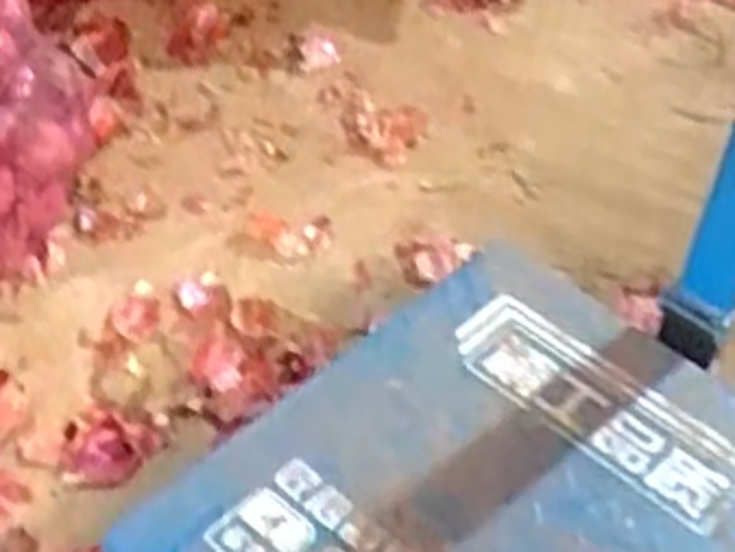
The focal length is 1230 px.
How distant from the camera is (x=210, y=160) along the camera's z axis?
1580 millimetres

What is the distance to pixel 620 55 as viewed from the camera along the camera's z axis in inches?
73.49

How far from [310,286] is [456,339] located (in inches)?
10.72

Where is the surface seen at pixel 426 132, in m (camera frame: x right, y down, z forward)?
(0.077, -0.189, 1.616)

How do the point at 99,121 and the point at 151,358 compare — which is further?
the point at 99,121

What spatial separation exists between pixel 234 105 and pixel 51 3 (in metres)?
0.361

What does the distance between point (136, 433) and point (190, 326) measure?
0.165 meters

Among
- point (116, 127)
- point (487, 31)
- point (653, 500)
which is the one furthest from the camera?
point (487, 31)

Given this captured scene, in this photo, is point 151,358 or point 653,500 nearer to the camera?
point 653,500

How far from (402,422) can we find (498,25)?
3.098 ft

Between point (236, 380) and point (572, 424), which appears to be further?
point (236, 380)

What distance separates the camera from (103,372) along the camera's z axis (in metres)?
1.299

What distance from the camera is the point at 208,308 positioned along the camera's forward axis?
1.350 metres

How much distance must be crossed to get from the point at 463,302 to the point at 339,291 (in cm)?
23.3

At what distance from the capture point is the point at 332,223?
147.5 cm

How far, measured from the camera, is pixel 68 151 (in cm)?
137.5

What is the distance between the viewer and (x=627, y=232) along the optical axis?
1546 millimetres

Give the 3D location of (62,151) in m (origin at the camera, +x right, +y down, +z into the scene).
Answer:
(-0.342, -0.139, 1.358)

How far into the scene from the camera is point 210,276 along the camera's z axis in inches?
54.50

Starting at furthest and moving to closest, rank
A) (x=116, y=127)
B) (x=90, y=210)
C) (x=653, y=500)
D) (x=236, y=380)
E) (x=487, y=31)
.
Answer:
(x=487, y=31) → (x=116, y=127) → (x=90, y=210) → (x=236, y=380) → (x=653, y=500)

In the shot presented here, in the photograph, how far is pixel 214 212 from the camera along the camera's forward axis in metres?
1.500

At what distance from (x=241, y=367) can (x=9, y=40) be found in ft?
1.382

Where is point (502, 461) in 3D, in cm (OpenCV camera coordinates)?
(11.4, 15.7, 106.3)
